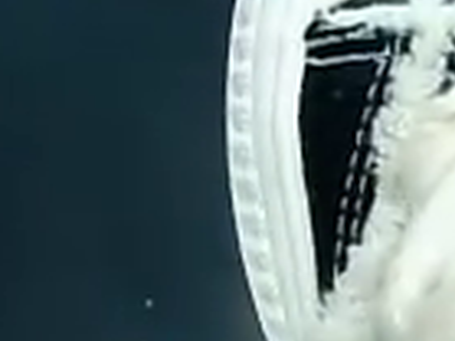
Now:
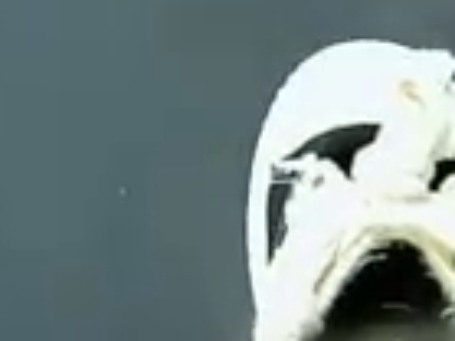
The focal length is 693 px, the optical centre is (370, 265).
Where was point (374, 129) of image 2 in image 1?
moved
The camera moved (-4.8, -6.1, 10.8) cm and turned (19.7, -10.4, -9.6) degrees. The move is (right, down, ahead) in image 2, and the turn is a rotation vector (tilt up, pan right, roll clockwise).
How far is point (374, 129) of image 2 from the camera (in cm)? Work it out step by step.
In image 1: it moved, so can't triangulate
Depth ~ 22.2 cm
